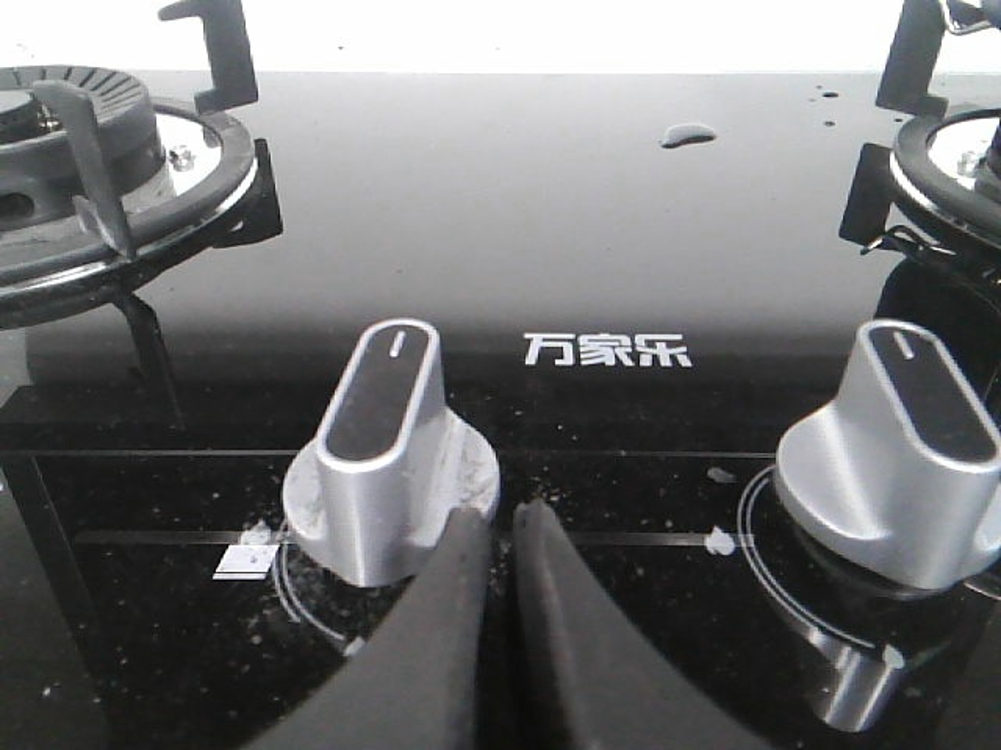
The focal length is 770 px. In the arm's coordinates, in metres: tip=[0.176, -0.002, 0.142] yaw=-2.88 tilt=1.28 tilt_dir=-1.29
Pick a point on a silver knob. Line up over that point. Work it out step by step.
Silver knob: at (388, 446)
Where the gripper would land: (502, 682)
Gap right in the picture ≈ -0.018 m
Gap up in the picture ≈ 0.019 m
Picture right, in the arm's axes = (cos(yaw), sin(yaw)) = (cos(-2.88), sin(-2.88)) = (-0.966, -0.259)
Picture up, in the arm's axes = (-sin(yaw), cos(yaw)) = (0.259, -0.966)
Move = gap right · picture right + gap up · picture up = -0.018 · (-0.966, -0.259) + 0.019 · (0.259, -0.966) = (0.022, -0.014) m
Goal = tip + move = (0.176, -0.002) + (0.022, -0.014) = (0.198, -0.016) m
Distance to move = √(0.022² + (-0.014)²) = 0.026 m
Lined up already (within 0.02 m)? 0.026 ≥ 0.02, so no
